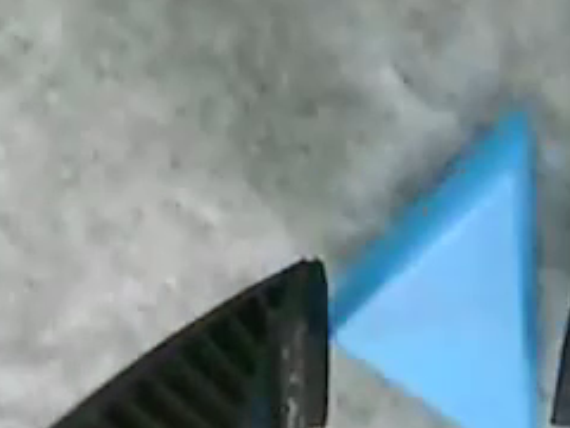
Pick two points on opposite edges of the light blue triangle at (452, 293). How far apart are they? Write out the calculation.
True span ≈ 2.5 cm
Edges: (330, 296), (537, 292)
Span in pixels = √((537 - 330)² + (296 - 292)²) = 207 px
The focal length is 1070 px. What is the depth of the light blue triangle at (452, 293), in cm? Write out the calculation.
Distance = focal length · true span / span in pixels = 1070 · 2.5 / 207 = 12.9 cm
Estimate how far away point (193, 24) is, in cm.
11.7
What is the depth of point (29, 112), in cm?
12.2
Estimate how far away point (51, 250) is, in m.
0.130
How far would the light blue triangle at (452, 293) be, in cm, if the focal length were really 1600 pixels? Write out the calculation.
Distance = focal length · true span / span in pixels = 1600 · 2.5 / 207 = 19.3 cm
